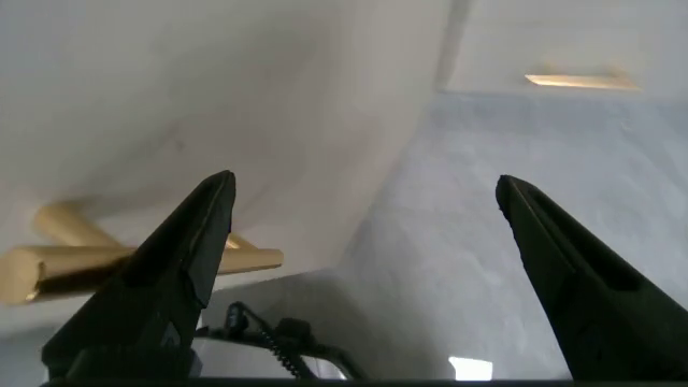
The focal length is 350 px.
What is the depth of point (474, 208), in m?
0.760
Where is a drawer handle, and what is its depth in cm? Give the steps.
Location: (617, 82)
Edge pixels: (532, 82), (632, 82)
Apparent span = 632 - 532 = 100 px
Actual span ≈ 16.2 cm
Distance from the camera = focal length · actual span / apparent span = 350 · 16.2 / 100 = 56.7 cm
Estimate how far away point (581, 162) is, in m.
0.742
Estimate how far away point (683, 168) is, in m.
0.707
